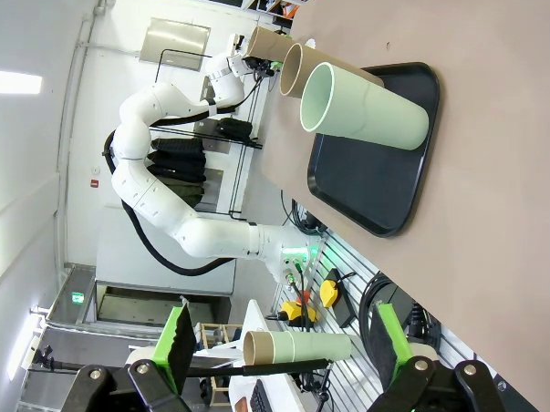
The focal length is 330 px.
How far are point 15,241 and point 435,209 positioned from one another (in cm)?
353.6

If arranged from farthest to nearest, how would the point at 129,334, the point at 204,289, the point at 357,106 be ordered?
1. the point at 204,289
2. the point at 129,334
3. the point at 357,106

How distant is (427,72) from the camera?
0.41 metres

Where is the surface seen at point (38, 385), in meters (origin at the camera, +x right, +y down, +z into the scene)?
(-2.553, 1.906, 2.535)

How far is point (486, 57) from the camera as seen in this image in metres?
0.32

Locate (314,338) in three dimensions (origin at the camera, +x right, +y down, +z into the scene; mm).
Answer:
(89, 300, 707)

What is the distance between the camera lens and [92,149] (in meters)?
4.00

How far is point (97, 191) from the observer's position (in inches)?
164.04

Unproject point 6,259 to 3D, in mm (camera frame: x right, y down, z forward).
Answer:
(-2527, 477, 2366)

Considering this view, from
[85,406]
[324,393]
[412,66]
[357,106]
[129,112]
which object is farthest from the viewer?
[129,112]

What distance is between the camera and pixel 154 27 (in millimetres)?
3774

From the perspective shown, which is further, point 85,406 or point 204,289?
point 204,289

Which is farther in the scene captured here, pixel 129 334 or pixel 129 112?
pixel 129 334

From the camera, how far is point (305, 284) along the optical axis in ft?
3.14

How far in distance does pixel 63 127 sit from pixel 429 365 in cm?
463.2

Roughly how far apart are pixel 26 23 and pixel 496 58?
11.295ft

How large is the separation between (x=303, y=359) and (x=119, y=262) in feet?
14.18

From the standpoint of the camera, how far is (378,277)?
0.67 m

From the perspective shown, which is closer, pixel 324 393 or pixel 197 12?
pixel 324 393

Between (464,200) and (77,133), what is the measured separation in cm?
469.1

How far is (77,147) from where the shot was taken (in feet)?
12.92

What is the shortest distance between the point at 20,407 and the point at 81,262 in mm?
2523

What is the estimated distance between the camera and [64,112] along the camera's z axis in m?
3.58
